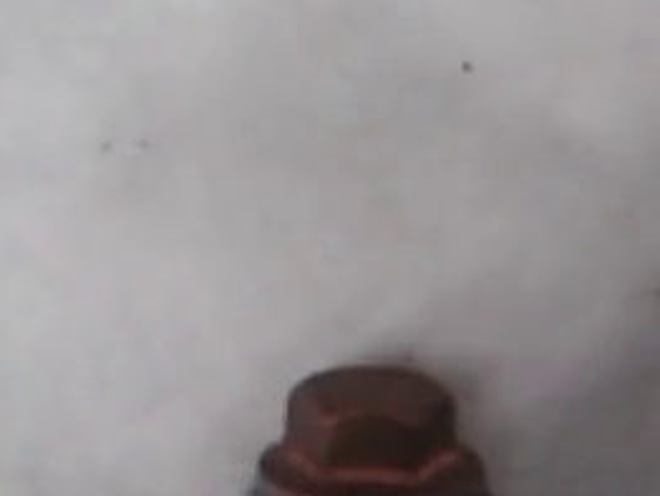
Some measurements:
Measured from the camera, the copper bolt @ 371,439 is 11.3cm away.
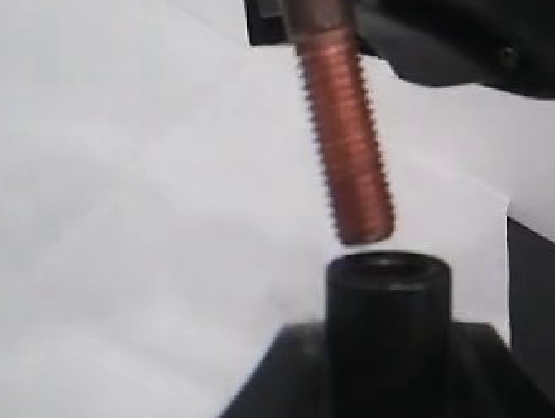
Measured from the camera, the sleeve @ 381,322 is 10.3cm away.
